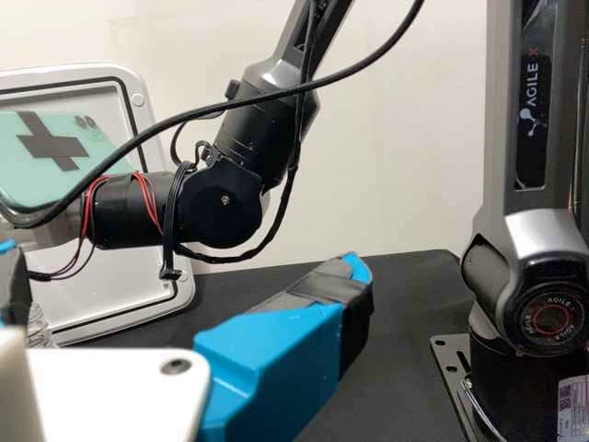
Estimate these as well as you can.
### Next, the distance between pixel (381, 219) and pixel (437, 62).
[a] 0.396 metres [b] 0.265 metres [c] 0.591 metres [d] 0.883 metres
[b] 0.265 metres

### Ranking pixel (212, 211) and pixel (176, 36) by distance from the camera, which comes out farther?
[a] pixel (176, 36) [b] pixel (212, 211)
[a] pixel (176, 36)

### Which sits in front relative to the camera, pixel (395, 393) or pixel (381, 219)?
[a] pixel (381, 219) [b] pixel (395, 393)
[b] pixel (395, 393)

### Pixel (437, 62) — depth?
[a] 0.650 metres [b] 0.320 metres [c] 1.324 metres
[a] 0.650 metres

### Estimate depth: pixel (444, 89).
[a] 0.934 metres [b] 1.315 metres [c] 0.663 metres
[c] 0.663 metres

